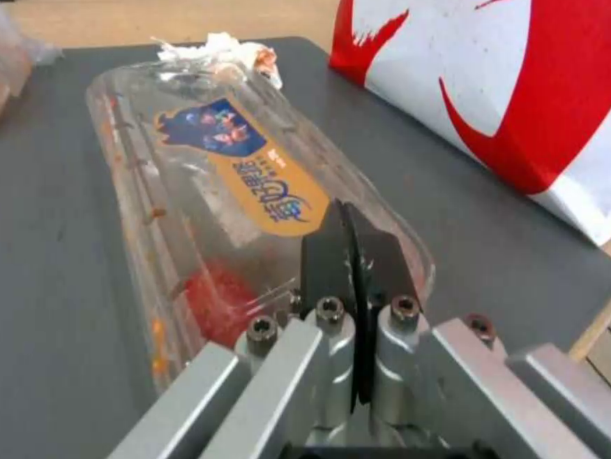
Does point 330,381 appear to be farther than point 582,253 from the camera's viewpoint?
No

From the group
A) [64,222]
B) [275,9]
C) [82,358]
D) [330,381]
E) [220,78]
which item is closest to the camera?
[330,381]

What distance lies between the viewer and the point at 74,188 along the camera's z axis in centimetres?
19.5

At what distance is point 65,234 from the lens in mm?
171

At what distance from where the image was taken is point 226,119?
0.24 metres

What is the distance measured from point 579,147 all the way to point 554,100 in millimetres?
28

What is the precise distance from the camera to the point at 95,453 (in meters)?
0.11

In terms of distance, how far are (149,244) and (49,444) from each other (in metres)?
0.07

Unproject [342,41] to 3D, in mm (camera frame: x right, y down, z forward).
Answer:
(39, -146, 350)

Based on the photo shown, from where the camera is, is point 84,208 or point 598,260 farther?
point 598,260

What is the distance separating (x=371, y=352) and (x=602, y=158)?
0.20m

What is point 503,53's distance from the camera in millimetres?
214

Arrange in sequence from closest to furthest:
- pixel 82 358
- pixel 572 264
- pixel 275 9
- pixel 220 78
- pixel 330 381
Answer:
pixel 330 381
pixel 82 358
pixel 572 264
pixel 220 78
pixel 275 9

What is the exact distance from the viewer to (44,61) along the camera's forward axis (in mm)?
286

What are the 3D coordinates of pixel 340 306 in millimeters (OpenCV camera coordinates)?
(10, 16, 96)

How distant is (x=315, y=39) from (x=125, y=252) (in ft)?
1.19

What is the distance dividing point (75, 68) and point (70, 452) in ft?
0.89

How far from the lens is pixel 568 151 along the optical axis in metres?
0.21

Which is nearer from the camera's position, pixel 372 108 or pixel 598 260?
pixel 598 260

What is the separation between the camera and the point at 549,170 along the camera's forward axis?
0.726 ft

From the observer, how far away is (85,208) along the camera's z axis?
186 mm

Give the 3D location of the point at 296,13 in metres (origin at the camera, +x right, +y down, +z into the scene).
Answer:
(-0.014, -0.256, 0.536)

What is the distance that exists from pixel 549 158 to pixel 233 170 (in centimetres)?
20.5
